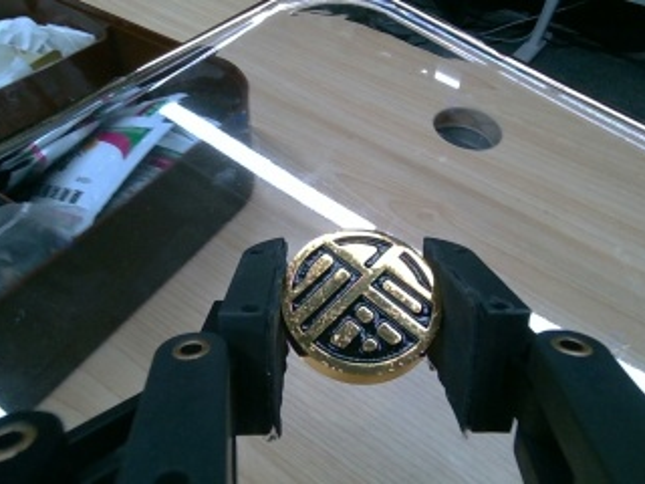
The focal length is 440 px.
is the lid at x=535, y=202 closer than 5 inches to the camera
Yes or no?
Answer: No
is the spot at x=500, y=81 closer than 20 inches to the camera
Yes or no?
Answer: Yes
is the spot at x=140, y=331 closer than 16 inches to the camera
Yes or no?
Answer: Yes
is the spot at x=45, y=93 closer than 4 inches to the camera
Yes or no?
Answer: No
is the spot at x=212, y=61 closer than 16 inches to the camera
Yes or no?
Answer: Yes
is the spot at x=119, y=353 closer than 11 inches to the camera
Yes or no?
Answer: Yes
